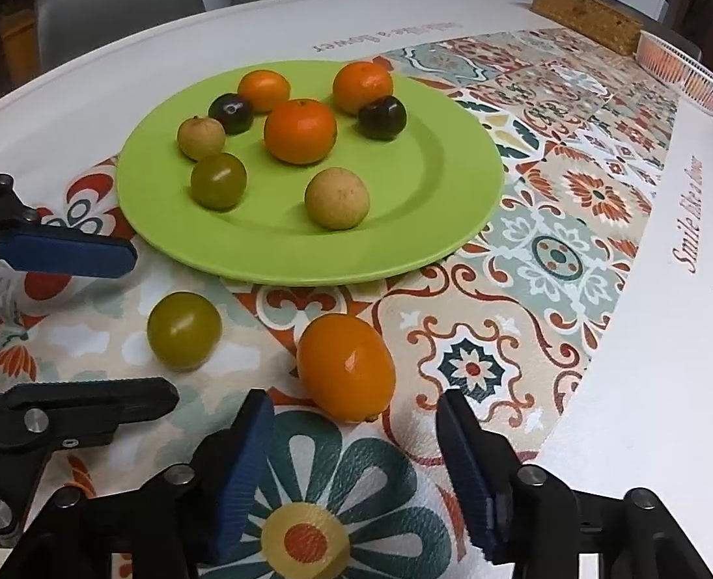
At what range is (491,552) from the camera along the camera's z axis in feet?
0.217

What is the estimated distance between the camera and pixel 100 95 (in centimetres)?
28.0

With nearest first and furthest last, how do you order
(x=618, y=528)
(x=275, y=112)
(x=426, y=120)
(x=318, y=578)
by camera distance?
(x=618, y=528) → (x=318, y=578) → (x=275, y=112) → (x=426, y=120)

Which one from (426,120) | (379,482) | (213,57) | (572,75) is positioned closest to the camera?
(379,482)

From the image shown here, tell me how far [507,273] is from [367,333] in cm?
9.1

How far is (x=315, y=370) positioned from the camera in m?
0.122

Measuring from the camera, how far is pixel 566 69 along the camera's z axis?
0.422 meters

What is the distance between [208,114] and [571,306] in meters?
0.242

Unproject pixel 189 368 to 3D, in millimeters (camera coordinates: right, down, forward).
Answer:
(-64, 30, 142)

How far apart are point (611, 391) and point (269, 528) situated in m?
0.151

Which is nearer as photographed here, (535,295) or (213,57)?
(535,295)

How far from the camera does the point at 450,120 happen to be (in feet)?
0.783

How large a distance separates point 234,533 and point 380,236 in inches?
5.15

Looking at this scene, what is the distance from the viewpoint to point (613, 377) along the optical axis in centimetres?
15.5

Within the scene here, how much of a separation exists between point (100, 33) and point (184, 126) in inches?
28.65

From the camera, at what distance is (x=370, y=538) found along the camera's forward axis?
0.112 meters

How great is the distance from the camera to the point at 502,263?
0.190 meters

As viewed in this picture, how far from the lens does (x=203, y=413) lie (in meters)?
0.132

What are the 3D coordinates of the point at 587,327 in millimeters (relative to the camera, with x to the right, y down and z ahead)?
(111, 18, 171)

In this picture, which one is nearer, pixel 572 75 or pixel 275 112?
pixel 275 112

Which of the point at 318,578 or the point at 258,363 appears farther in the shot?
the point at 258,363

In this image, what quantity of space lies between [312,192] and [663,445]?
0.201m

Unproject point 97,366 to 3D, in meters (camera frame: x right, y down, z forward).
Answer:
(-0.105, 0.031, 0.137)
